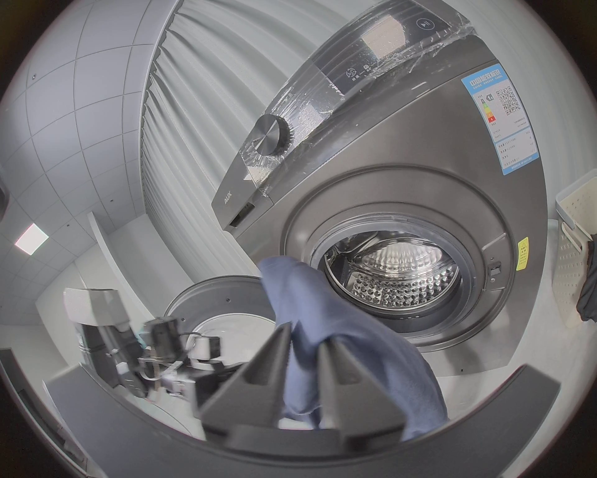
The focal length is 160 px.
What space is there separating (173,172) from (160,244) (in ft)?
8.705

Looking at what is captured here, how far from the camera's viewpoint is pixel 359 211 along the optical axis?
22.5 centimetres

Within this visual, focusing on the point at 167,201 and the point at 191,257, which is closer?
the point at 167,201

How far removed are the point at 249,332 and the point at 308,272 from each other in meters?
0.316

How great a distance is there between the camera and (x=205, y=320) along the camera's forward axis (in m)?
0.324

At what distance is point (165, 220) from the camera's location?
7.649ft

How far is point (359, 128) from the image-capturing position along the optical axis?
0.504 ft

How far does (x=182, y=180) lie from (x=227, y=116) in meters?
0.952

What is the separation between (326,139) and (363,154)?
0.161 feet

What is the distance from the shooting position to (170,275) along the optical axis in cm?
297.1

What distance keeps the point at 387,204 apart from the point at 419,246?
1.331ft

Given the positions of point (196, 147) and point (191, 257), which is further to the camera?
point (191, 257)

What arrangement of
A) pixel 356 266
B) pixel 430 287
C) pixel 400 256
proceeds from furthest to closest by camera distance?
pixel 356 266, pixel 400 256, pixel 430 287

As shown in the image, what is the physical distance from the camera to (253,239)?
37.8 centimetres

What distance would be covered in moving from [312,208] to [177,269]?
405.1 cm

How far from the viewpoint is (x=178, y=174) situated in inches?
53.66

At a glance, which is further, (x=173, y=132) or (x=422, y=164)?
(x=173, y=132)

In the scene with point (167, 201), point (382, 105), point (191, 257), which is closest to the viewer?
point (382, 105)

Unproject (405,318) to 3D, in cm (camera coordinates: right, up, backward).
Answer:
(27.7, -20.8, -35.2)

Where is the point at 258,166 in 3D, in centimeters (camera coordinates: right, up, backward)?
(-6.7, 11.8, -24.8)

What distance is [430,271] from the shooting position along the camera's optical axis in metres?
0.461

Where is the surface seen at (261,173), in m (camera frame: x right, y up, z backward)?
(-0.063, 0.106, -0.250)

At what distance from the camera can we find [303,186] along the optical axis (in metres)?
0.234
